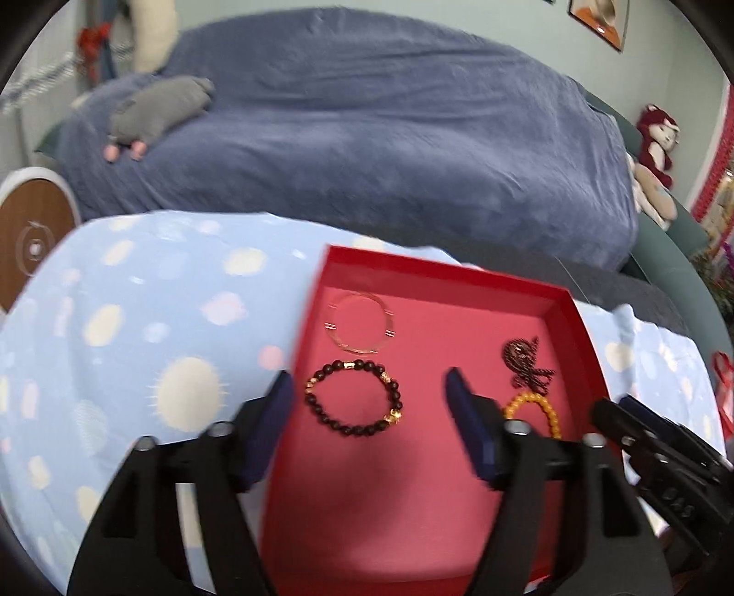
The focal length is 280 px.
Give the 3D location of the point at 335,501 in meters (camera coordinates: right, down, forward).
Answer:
(-0.020, 0.125, 0.140)

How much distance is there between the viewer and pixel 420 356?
218 mm

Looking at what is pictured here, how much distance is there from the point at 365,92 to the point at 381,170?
1.457 feet

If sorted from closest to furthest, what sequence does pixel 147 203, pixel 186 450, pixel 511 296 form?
pixel 186 450, pixel 511 296, pixel 147 203

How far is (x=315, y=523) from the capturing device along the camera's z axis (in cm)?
12.8

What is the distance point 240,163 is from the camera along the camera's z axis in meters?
0.61

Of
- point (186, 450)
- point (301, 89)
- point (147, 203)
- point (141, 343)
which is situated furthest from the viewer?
point (301, 89)

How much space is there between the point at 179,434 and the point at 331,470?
11.0cm

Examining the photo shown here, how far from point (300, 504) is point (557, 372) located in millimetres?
243

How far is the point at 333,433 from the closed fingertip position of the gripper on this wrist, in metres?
0.07

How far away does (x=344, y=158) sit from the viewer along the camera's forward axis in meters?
0.64

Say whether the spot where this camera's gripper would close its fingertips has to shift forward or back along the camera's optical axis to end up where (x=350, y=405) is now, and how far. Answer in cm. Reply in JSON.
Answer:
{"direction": "forward", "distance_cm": 5.5}

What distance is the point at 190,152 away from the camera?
1.946 feet

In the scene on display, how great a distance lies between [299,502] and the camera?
13.6 cm

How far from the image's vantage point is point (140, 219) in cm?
29.6

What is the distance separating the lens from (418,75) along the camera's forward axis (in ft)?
2.62

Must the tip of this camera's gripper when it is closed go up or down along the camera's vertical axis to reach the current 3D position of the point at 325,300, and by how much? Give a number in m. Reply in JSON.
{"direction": "up", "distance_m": 0.033}

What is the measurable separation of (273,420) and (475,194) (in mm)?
760

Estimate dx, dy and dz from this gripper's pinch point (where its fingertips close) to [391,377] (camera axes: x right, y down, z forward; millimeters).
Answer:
(18, 24, 73)

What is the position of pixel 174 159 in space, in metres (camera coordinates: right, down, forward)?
(-0.544, -0.391, 0.586)

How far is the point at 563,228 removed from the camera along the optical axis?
741mm

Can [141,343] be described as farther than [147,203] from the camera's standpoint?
No

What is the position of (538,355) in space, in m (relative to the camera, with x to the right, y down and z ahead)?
(0.163, 0.055, 0.230)

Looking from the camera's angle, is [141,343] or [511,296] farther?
[511,296]

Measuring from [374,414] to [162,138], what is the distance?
0.98 metres

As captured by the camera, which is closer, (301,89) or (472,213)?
(472,213)

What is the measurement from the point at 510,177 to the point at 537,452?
2.768 ft
